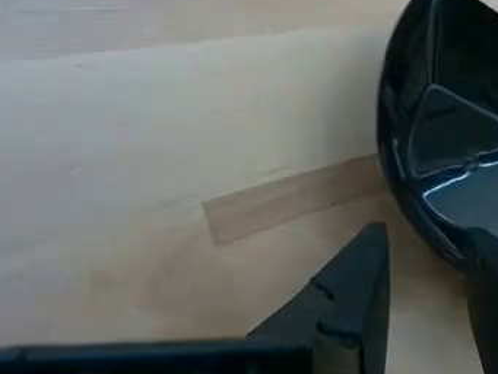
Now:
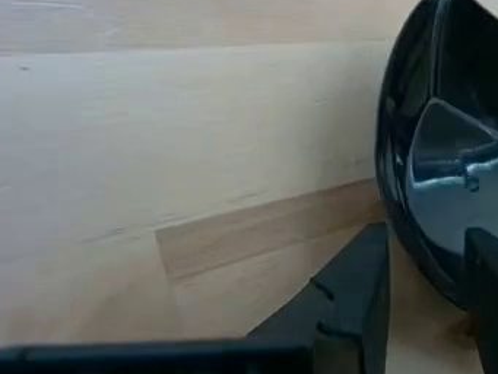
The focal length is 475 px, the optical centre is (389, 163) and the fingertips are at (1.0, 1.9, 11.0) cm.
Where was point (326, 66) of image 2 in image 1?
[342, 49]
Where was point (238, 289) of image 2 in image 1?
[277, 250]
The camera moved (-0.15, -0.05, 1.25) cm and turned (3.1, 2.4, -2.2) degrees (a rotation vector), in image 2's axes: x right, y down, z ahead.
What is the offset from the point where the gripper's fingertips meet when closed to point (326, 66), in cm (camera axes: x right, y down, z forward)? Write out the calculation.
In image 1: (342, 49)
Lens distortion: small
Without the rotation = (342, 49) rotated by (-3.1, -2.4, 2.2) degrees = (326, 73)
Parallax in y = 73 - 66 = 7 px, too small to triangulate
Depth by eye ≈ 13.7 cm
Right of the camera = (x - centre x) * depth / focal length = (326 - 389) * 13.7 / 475 = -1.8 cm
Down from the camera = (y - centre y) * depth / focal length = (66 - 163) * 13.7 / 475 = -2.8 cm
From the fingertips = (right, down, depth) - fingertips = (-1.8, -2.8, 13.7) - (1.0, 1.9, 11.0) = (-2.8, -4.7, 2.7) cm
Would the fingertips close on that exact spot? no
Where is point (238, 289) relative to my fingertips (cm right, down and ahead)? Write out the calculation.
In image 1: (277, 250)
Lens distortion: small, but the point shifts too little to triangulate reliably
Depth by eye ≈ 10.0 cm
Right of the camera = (x - centre x) * depth / focal length = (238 - 389) * 10.0 / 475 = -3.2 cm
Down from the camera = (y - centre y) * depth / focal length = (289 - 163) * 10.0 / 475 = 2.7 cm
From the fingertips = (right, down, depth) - fingertips = (-3.2, 2.7, 10.0) - (1.0, 1.9, 11.0) = (-4.2, 0.8, -1.0) cm
Would the fingertips close on that exact spot? maybe
